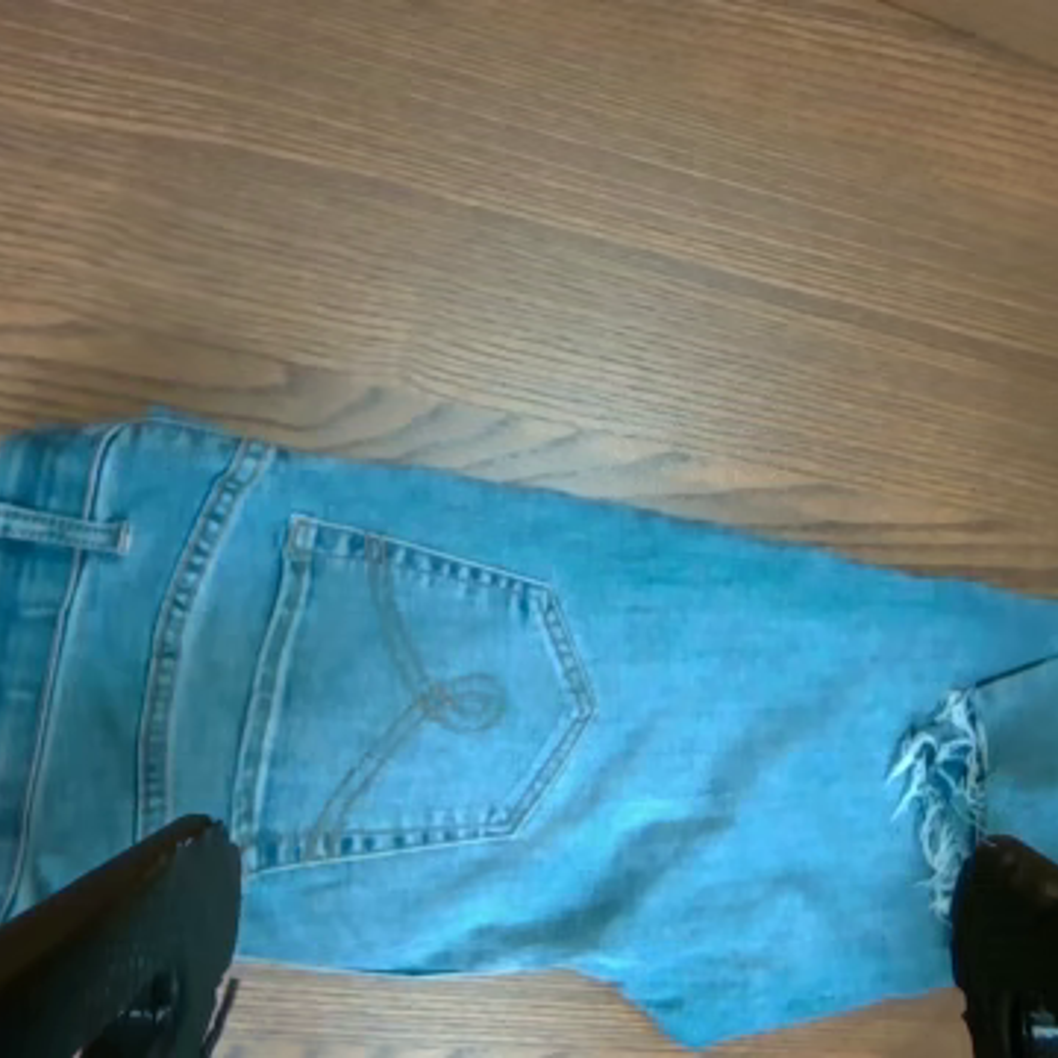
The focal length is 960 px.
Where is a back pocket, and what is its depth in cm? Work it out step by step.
Position in the image: (418, 706)
Edge pixels: (252, 687), (565, 758)
Size in pixels = √((565 - 252)² + (758 - 687)²) = 321 px
Real size ≈ 14.0 cm
Distance from the camera = focal length · real size / size in pixels = 960 · 14.0 / 321 = 41.9 cm
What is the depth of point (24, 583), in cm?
37.1
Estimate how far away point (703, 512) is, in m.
0.463
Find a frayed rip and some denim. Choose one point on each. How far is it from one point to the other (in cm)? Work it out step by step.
Frayed rip: pixel (941, 747), depth ≈ 49.6 cm
Denim: pixel (603, 739), depth ≈ 44.5 cm
Offset across the image ≈ 17.6 cm
Depth offset = 49.6 - 44.5 = 5.1 cm
Straight-line distance = √(offset across the image² + depth offset²) = √(17.6² + 5.1²) = 18.3 cm
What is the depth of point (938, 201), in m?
0.506
